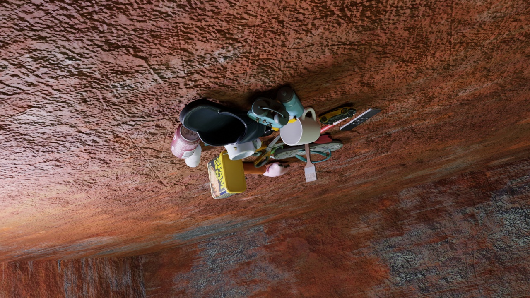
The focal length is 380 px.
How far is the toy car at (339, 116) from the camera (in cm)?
105.9
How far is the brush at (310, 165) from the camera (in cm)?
121.9
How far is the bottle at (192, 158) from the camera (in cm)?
109.3
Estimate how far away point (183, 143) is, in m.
0.93
